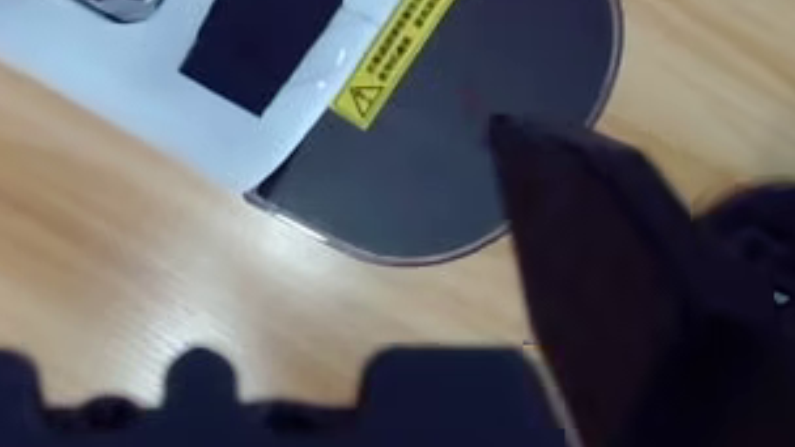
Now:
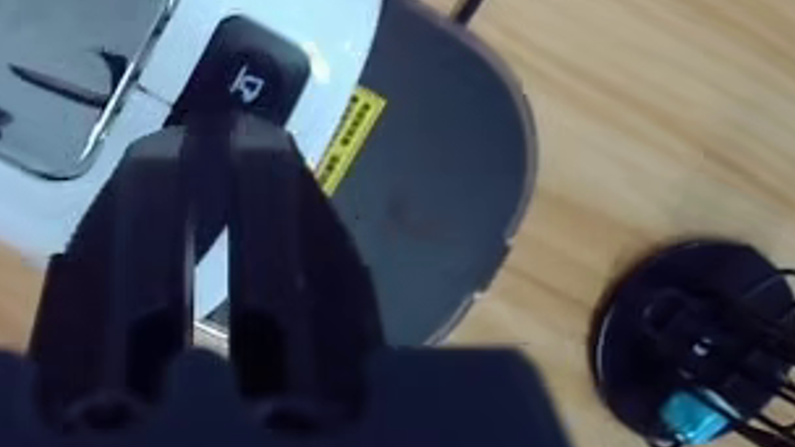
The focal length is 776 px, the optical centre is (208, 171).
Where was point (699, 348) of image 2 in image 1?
[779, 296]
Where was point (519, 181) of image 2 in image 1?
[601, 70]
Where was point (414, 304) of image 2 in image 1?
[479, 196]
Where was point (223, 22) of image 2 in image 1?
out of view
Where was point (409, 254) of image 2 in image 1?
[477, 144]
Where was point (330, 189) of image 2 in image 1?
[398, 77]
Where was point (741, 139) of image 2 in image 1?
out of view
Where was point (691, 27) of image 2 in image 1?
out of view
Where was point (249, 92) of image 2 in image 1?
out of view
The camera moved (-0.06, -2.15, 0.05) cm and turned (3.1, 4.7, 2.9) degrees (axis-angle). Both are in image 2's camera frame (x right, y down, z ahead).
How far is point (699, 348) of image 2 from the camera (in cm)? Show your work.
Match in image 1: (779, 296)
Lens distortion: small
With the camera's turn undone = (779, 296) rotated by (-3.1, -4.7, -2.9) degrees = (697, 305)
Shift in y = 305 - 348 = -43 px
Pixels from centre = 305 - 171 = 134 px
Depth = (focal length * move down - pixels from centre * move ahead) / shift = (776 * (-2.15) - 134 * 0.05) / (-43) = (-1668.4 - 6.7) / (-43) = -1675.1 / (-43) = 39.0 cm
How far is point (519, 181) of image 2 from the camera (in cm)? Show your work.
Match in image 1: (601, 70)
Lens distortion: small
With the camera's turn undone = (601, 70) rotated by (-3.1, -4.7, -2.9) degrees = (518, 98)
Shift in y = 98 - 181 = -83 px
Pixels from centre = 98 - 171 = -73 px
Depth = (focal length * move down - pixels from centre * move ahead) / shift = (776 * (-2.15) - (-73) * 0.05) / (-83) = (-1668.4 - (-3.65)) / (-83) = -1664.75 / (-83) = 20.1 cm
